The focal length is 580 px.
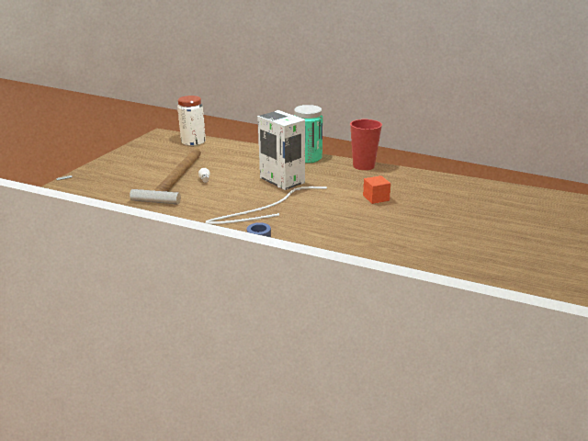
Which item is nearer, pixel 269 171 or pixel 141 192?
pixel 141 192

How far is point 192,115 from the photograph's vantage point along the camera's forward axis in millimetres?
1565

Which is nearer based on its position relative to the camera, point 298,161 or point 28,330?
point 28,330

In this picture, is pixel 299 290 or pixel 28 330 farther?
pixel 28 330

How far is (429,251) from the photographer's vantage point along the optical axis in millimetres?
1103

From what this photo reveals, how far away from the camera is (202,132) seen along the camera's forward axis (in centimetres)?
160.6

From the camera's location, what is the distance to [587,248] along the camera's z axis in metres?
1.11

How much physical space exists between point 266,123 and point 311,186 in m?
0.18

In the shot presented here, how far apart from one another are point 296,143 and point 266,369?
0.59m

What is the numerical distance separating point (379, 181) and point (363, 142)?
16.4cm

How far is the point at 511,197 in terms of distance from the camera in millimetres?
1310

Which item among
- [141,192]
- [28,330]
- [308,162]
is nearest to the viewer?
[28,330]

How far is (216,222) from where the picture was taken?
3.946 ft

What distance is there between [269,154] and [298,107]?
188mm

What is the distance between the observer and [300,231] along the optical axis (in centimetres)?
117.7

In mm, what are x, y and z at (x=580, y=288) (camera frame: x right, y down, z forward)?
(491, 117, 989)

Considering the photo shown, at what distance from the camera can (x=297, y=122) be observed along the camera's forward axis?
1.30m

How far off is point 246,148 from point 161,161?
23.6 cm

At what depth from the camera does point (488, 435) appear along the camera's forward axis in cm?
77.1

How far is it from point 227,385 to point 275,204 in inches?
17.91

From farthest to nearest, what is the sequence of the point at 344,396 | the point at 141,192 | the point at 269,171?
1. the point at 269,171
2. the point at 141,192
3. the point at 344,396

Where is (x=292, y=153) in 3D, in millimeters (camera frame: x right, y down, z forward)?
(-3, -153, 1323)

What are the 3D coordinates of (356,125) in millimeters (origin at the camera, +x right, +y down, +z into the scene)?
(156, -239, 1452)
